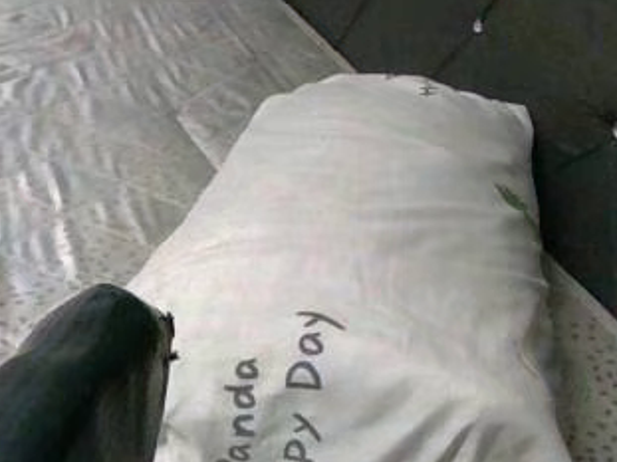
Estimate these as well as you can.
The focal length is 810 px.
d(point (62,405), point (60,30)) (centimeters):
132.4
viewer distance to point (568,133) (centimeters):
88.4
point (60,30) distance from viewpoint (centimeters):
130.2
